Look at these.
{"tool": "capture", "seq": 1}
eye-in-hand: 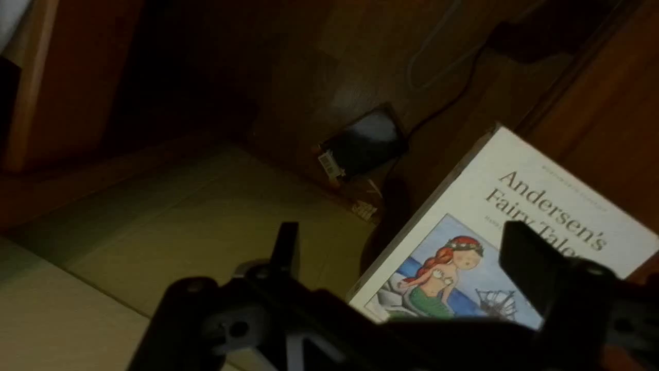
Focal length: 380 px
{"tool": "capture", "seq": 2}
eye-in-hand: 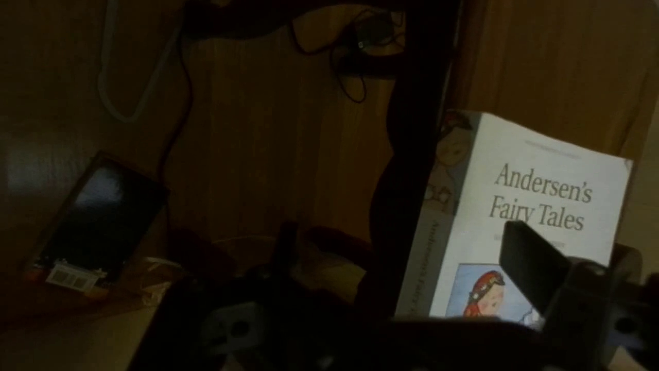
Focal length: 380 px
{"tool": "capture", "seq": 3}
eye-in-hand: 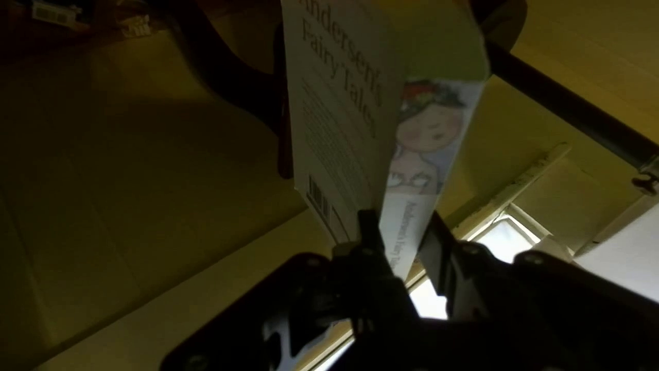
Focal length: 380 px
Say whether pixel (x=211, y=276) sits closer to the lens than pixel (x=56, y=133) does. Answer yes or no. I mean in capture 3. yes
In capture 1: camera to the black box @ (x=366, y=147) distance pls 82 cm
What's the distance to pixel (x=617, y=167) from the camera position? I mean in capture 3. 61 cm
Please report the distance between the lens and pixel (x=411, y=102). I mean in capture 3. 12 cm
